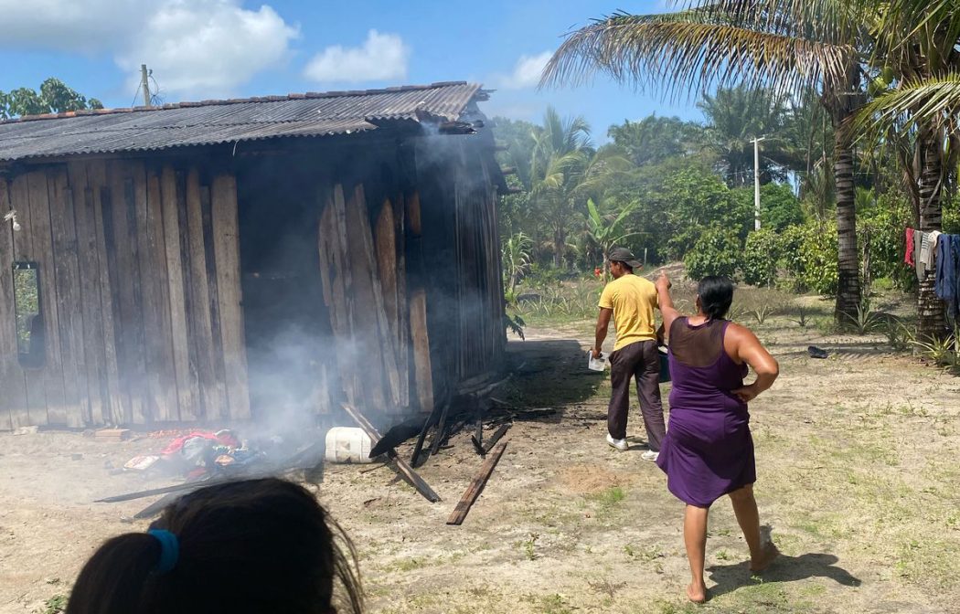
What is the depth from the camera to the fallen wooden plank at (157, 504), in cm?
559.0
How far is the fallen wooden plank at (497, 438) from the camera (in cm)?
730.9
